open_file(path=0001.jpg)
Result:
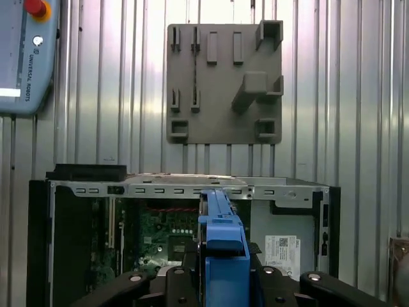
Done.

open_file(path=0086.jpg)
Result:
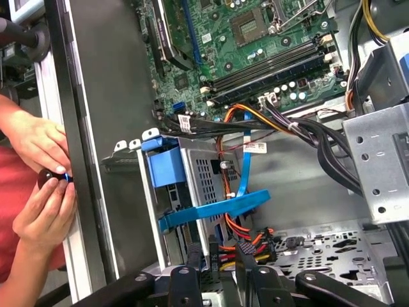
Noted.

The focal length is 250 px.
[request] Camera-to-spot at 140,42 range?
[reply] 390 millimeters.
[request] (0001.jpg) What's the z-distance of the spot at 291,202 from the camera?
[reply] 292 millimeters.
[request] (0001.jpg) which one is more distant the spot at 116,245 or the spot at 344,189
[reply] The spot at 344,189.
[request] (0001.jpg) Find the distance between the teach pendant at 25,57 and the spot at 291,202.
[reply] 478 millimeters.
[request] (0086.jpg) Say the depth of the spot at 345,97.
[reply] 263 millimeters.
